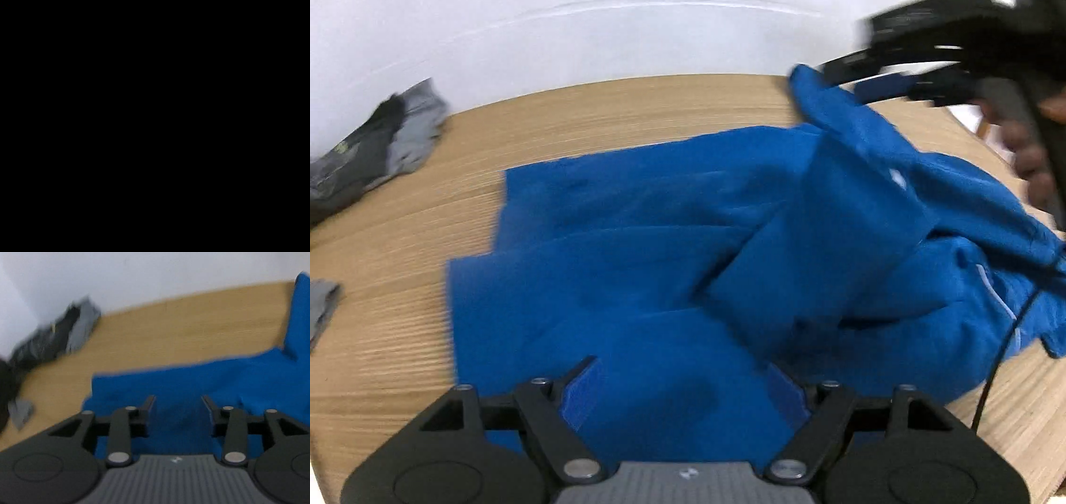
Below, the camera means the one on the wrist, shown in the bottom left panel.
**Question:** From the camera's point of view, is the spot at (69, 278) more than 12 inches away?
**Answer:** yes

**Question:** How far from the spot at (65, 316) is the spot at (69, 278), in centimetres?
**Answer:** around 19 centimetres

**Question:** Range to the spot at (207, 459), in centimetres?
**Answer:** around 6 centimetres

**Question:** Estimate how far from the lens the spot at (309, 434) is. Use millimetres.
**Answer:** around 60 millimetres

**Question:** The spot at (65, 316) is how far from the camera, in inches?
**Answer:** around 30 inches

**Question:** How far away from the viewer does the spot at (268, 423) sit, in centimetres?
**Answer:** around 8 centimetres

